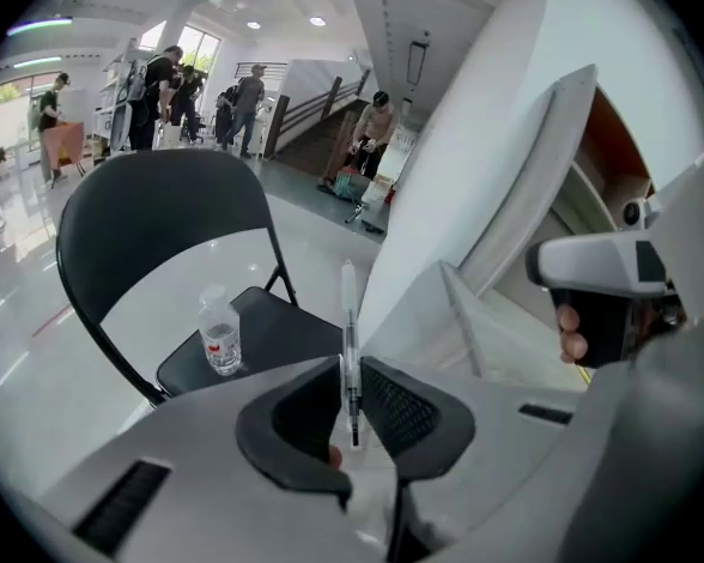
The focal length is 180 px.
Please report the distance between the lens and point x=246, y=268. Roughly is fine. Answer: The camera sees point x=246, y=268 at a depth of 117 cm.
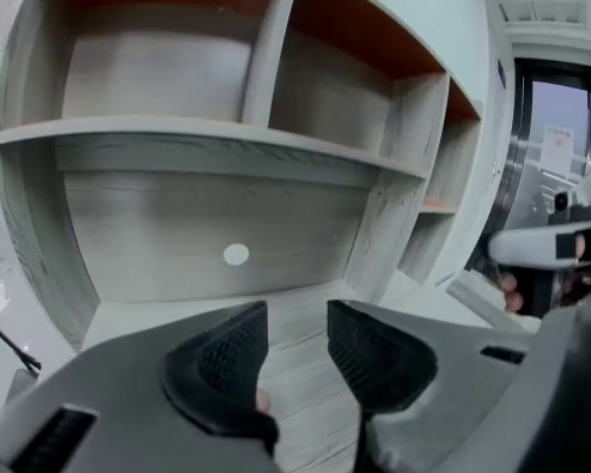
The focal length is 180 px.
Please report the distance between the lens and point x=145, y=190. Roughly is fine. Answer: The camera sees point x=145, y=190 at a depth of 23 cm.
